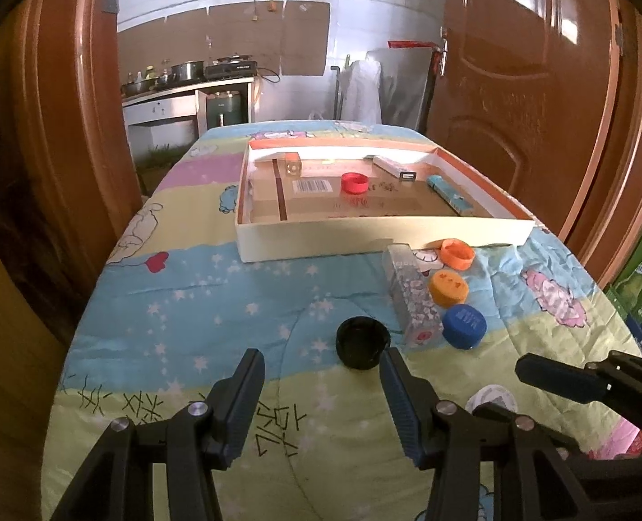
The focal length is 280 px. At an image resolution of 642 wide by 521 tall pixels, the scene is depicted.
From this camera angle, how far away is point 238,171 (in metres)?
0.342

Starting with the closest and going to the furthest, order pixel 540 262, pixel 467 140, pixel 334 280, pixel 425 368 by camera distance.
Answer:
pixel 425 368 → pixel 334 280 → pixel 540 262 → pixel 467 140

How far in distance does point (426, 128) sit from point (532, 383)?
4.218ft

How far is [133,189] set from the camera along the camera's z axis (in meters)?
0.258

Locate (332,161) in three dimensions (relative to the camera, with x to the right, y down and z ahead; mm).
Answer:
(16, -141, 376)

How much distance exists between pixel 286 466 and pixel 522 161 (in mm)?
830

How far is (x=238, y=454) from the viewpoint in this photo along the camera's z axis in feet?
0.219

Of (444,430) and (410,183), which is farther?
(410,183)

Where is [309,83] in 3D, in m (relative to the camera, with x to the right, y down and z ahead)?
(-0.092, -1.364, 1.805)

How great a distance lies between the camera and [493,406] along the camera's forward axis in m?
0.090

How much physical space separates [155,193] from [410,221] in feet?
0.957

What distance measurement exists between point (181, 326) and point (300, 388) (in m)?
0.083

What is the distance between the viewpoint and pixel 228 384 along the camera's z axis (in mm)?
87

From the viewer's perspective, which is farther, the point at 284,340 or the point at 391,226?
the point at 391,226

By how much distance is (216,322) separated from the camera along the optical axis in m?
0.157

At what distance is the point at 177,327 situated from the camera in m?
0.151

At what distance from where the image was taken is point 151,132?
1.561 metres

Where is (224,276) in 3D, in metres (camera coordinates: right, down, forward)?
(-0.069, 0.010, 0.189)

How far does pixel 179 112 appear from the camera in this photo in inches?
54.01

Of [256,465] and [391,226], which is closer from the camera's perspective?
[256,465]

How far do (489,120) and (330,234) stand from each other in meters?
0.844

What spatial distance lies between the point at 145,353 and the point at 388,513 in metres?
0.155

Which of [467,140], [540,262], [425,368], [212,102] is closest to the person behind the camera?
[425,368]
